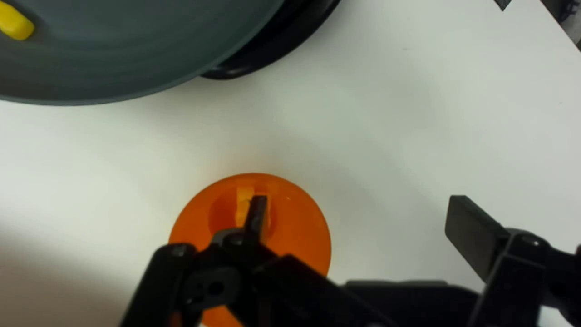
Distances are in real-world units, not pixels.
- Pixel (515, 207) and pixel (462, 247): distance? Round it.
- 0.17m
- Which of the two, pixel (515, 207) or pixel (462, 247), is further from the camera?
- pixel (515, 207)
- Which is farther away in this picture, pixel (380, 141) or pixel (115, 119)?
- pixel (380, 141)
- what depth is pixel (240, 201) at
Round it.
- 0.18m
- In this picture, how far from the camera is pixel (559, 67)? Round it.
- 0.27m
